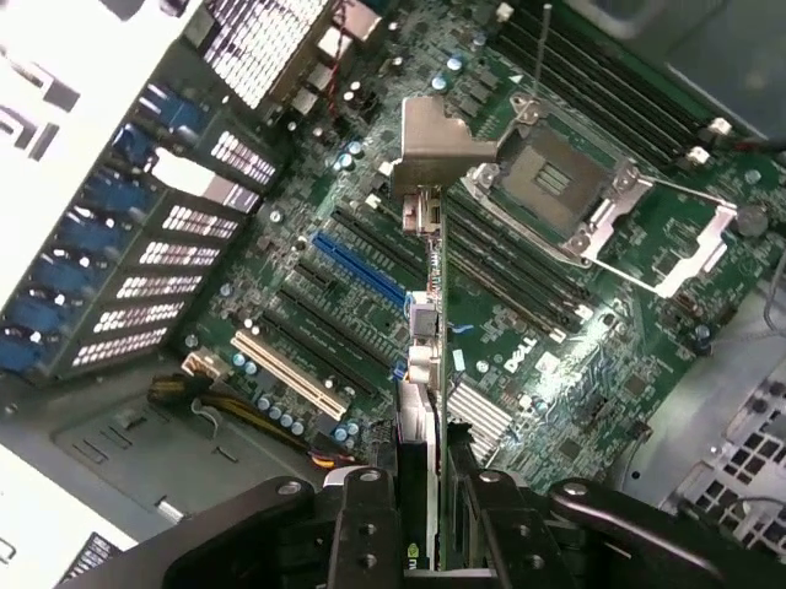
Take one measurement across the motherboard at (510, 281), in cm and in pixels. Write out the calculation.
Physical size ≈ 29.3 cm
Endpoints: (292, 123), (667, 394)
Apparent size = √((667 - 292)² + (394 - 123)²) = 463 px
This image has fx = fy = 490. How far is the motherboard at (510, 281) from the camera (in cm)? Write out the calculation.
Depth = focal length × physical size / apparent size = 490 × 29.3 / 463 = 31.0 cm
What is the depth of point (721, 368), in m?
0.321
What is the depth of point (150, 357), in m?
0.303
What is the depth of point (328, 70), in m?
0.290
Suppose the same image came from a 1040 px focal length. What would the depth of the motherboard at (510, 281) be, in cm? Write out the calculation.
Depth = focal length × physical size / apparent size = 1040 × 29.3 / 463 = 65.8 cm
